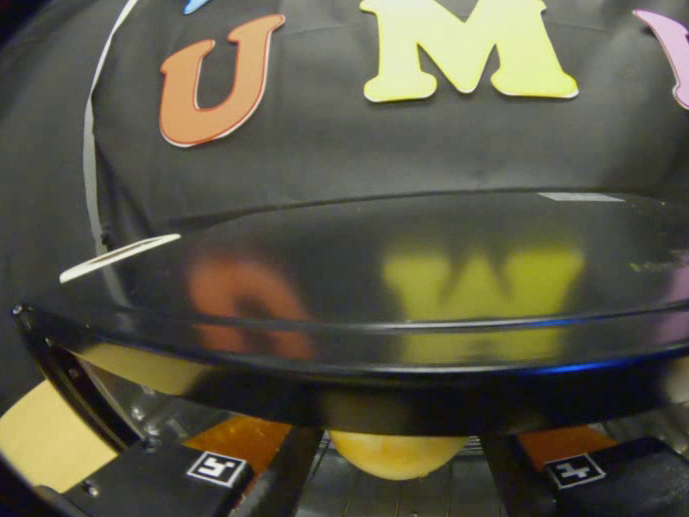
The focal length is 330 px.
Is the camera closer to the point at [292, 202] than to the point at [523, 183]? Yes or no? No
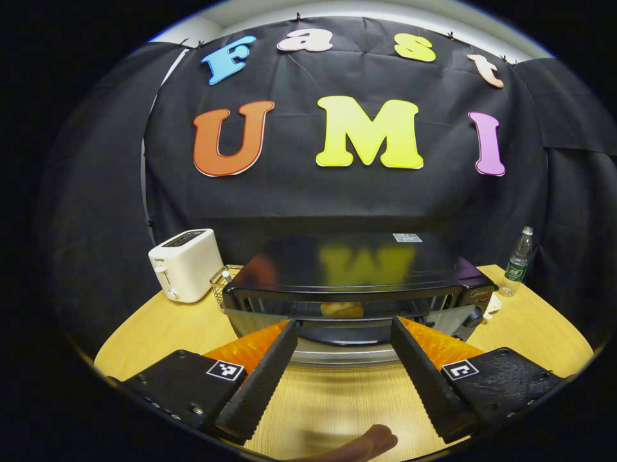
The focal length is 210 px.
Is the camera closer to the white toaster located at [185, 264] than to the point at [362, 277]? Yes or no? No
